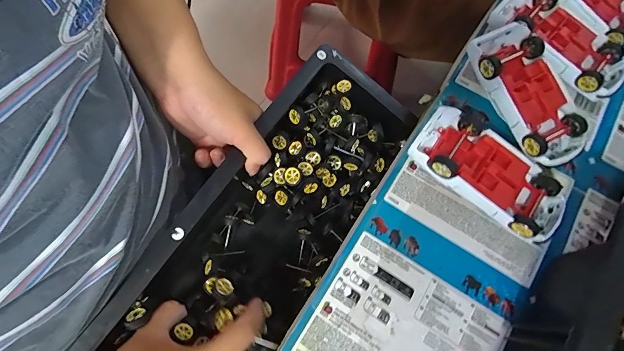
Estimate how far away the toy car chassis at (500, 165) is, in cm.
29.3
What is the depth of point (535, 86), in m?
0.294
